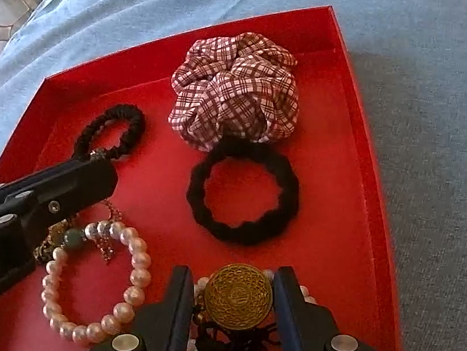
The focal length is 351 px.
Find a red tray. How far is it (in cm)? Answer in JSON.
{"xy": [367, 157], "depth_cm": 13.6}
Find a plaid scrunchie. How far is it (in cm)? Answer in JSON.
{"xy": [236, 92], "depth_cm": 16.3}
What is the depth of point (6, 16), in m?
0.752
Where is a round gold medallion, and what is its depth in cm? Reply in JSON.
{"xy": [237, 296], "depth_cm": 12.0}
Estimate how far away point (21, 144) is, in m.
0.231
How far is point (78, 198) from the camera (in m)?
0.138
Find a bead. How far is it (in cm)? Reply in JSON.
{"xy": [139, 278], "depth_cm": 15.5}
